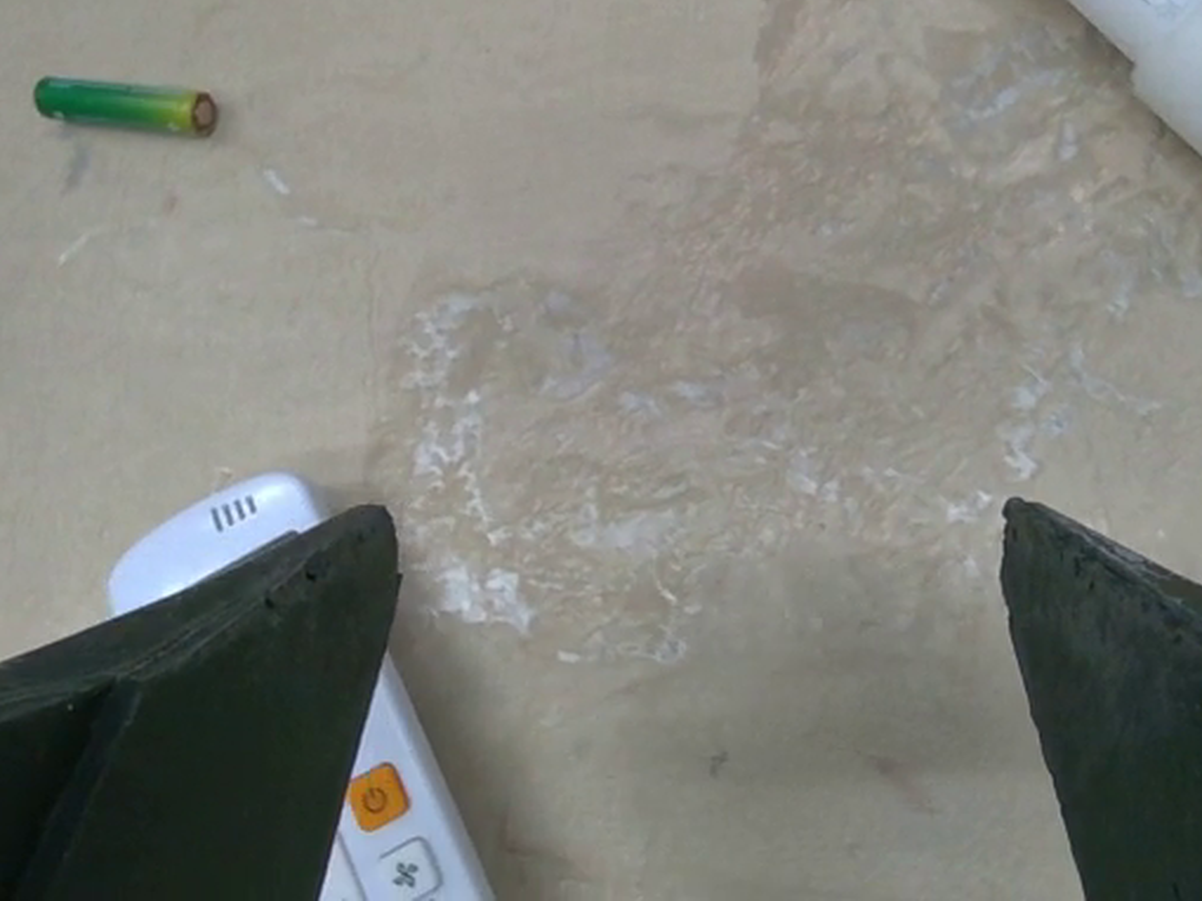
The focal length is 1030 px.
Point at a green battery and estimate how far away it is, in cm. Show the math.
Location: (76, 100)
Edges: (33, 95), (218, 115)
Apparent span = sqrt((218 - 33)**2 + (115 - 95)**2) = 186 px
Real span ~ 4.6 cm
Distance = focal length * real span / apparent span = 1030 * 4.6 / 186 = 25.5 cm
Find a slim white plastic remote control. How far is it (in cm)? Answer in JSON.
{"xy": [394, 805], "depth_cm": 18.4}
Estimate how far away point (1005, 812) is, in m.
0.19
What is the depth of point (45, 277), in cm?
24.4
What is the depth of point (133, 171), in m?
0.25
